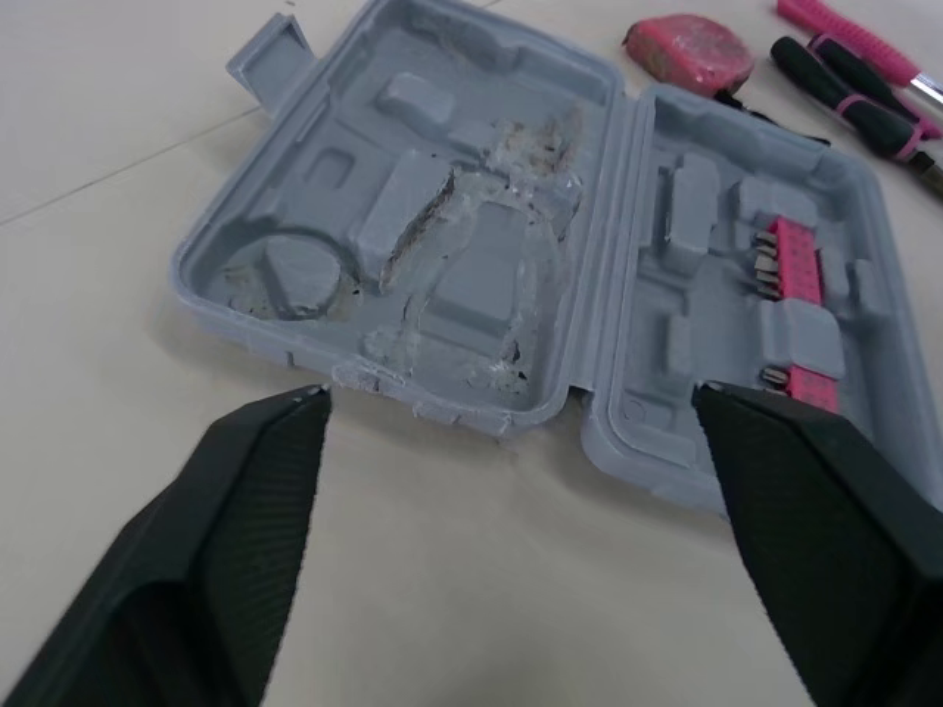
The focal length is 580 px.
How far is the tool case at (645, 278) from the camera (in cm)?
21.4
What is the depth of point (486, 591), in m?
0.155
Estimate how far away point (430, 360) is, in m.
0.189
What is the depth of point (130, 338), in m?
0.173
